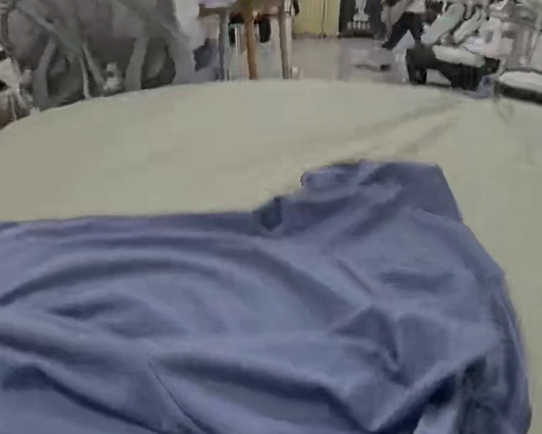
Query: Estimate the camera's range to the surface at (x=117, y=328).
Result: 0.253 meters.
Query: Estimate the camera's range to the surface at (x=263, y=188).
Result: 0.445 meters.
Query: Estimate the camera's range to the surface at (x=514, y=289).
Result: 0.257 meters.
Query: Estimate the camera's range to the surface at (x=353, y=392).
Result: 0.158 meters.
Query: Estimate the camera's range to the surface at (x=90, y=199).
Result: 0.497 meters.
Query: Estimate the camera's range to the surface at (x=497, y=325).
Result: 0.204 meters.
